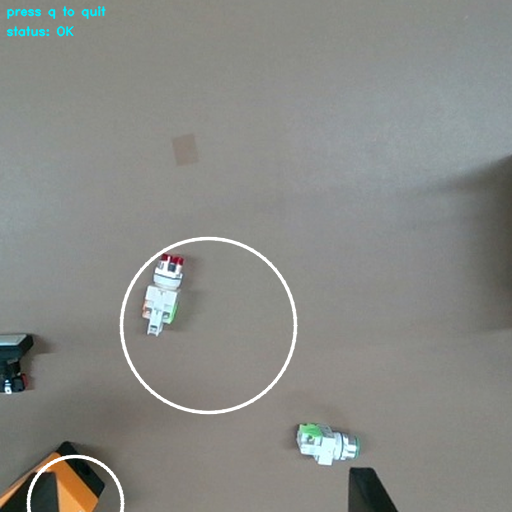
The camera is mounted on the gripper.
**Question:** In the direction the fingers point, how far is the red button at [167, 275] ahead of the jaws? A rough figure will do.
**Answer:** Roughly 34 cm ahead of the tips.

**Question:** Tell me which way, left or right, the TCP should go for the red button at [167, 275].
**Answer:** Left, judging by the image.

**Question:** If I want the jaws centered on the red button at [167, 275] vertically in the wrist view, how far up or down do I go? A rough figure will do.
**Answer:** About 5 cm up.

